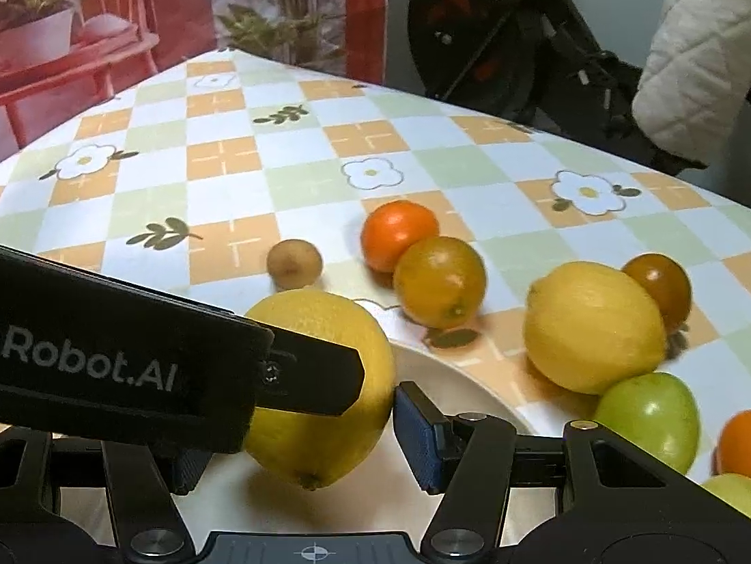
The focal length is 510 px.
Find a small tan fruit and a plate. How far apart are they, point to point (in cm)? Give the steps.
Small tan fruit: at (295, 262), depth: about 25.2 cm
Plate: at (235, 497), depth: about 17.9 cm
Difference in the image plane: about 9.2 cm
Depth difference = 25.2 - 17.9 = 7.3 cm
Total distance = sqrt(difference in the image plane^2 + depth difference^2) = sqrt(9.2^2 + 7.3^2) = 11.7 cm
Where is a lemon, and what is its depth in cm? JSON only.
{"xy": [595, 331], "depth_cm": 17.8}
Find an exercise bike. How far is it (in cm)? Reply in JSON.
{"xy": [500, 40], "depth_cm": 103.8}
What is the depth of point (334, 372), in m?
0.128
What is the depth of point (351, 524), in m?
0.168
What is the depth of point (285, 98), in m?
0.450
